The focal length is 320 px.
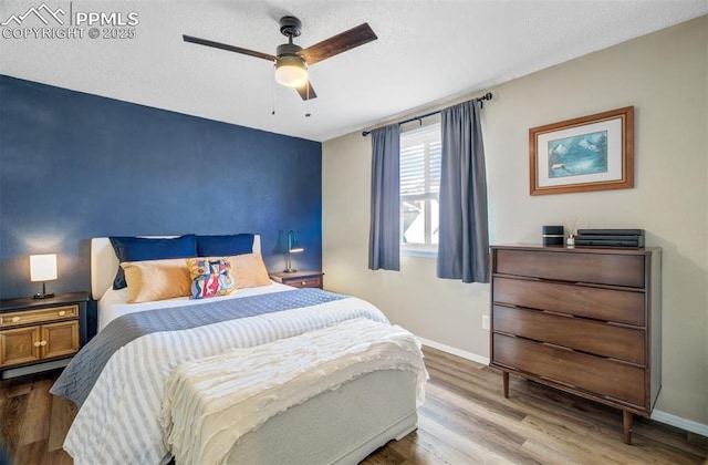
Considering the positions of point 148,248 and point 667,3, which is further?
point 148,248

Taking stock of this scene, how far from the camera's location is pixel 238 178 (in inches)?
154

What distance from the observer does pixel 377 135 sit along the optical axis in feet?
12.3

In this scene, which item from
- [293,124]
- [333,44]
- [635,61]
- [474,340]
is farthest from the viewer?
[293,124]

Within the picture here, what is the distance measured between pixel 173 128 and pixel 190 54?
1.38 metres

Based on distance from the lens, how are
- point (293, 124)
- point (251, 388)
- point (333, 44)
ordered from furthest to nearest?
point (293, 124) → point (333, 44) → point (251, 388)

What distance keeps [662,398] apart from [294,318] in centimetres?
241

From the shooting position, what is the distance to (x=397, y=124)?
3543 millimetres

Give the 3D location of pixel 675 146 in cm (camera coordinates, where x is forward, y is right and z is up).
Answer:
(201, 201, 54)

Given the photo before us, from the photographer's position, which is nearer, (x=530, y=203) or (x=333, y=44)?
(x=333, y=44)

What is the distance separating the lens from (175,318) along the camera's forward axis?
2.04 metres

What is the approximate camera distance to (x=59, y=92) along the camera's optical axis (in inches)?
113

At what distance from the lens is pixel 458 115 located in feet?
9.85

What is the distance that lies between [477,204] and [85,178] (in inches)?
142

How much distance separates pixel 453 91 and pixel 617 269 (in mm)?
1956

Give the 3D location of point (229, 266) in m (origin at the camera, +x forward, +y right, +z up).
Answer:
(2.98, -1.15, -0.31)

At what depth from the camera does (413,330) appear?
11.5ft

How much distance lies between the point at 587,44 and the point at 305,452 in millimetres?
3044

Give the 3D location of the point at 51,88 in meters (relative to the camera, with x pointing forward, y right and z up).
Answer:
(2.84, -2.66, 1.27)

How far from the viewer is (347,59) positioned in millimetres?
2396

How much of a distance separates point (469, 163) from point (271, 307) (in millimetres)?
2095

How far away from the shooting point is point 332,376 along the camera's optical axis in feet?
5.14

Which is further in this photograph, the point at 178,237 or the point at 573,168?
the point at 178,237
